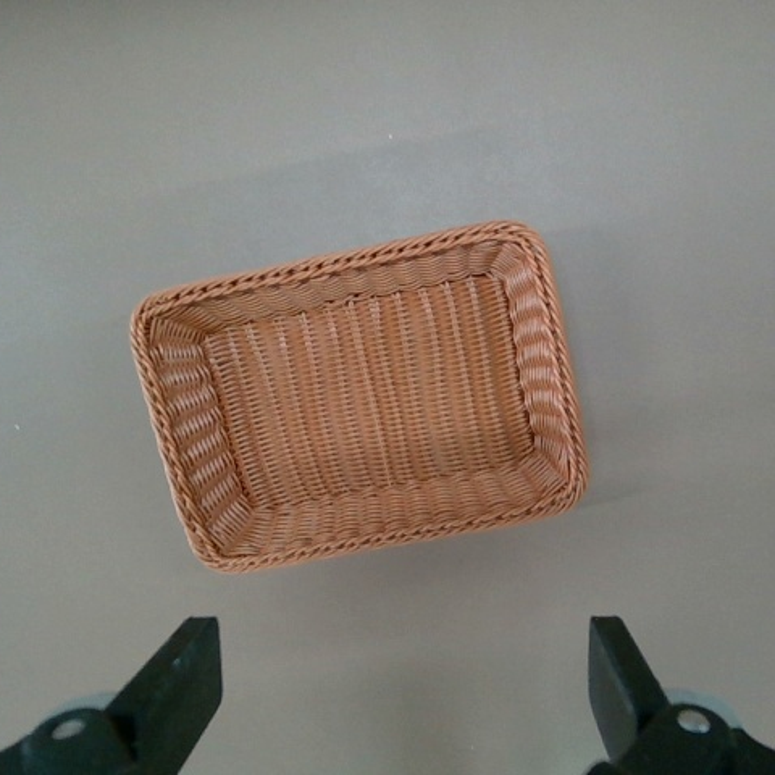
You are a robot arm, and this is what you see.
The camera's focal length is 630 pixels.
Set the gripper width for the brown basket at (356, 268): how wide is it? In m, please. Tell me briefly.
The brown basket at (356, 268) is approximately 0.240 m in width.

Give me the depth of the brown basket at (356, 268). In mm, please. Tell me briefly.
The brown basket at (356, 268) appears at a camera distance of 491 mm.

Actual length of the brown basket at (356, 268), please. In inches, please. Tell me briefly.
From one end to the other, the brown basket at (356, 268) is roughly 13.4 in.

